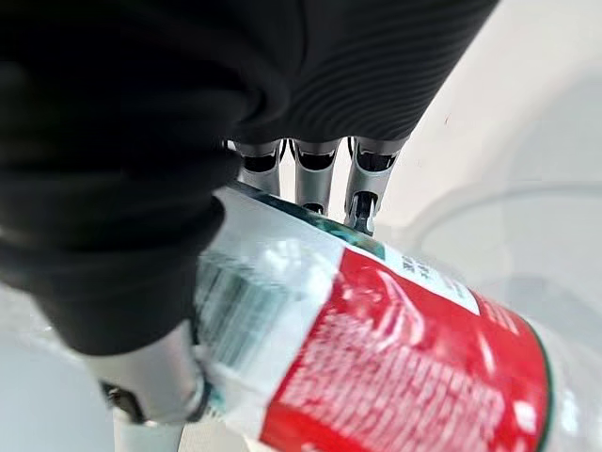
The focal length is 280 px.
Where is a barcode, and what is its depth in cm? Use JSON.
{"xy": [239, 303], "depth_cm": 7.5}
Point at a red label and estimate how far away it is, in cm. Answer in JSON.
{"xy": [398, 369], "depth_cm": 7.2}
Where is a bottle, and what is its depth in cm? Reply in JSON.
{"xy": [337, 346], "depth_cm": 7.2}
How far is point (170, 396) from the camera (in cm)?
6.9
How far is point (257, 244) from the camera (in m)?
0.083
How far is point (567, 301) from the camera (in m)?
0.143
